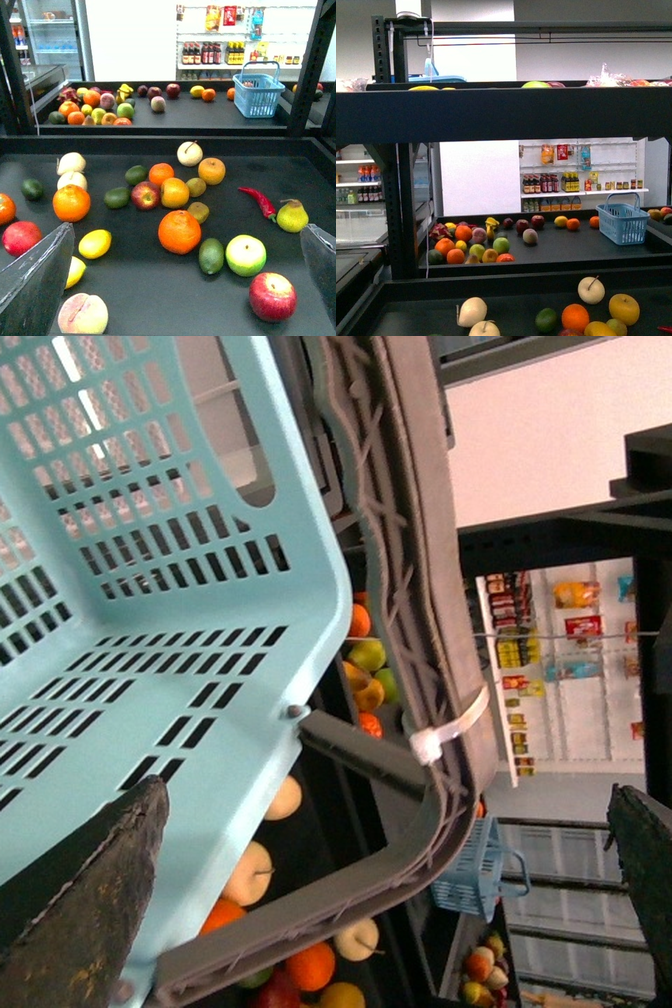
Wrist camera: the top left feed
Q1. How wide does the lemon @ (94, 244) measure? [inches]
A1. That'd be about 3.1 inches.

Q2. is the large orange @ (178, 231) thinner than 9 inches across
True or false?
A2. True

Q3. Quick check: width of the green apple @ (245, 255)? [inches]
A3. Somewhere near 3.3 inches.

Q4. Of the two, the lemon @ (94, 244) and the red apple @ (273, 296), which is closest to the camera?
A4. Closer: the red apple

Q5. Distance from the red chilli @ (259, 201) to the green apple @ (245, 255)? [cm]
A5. About 24.5 centimeters apart.

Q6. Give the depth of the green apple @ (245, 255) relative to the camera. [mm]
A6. It's about 580 millimeters away.

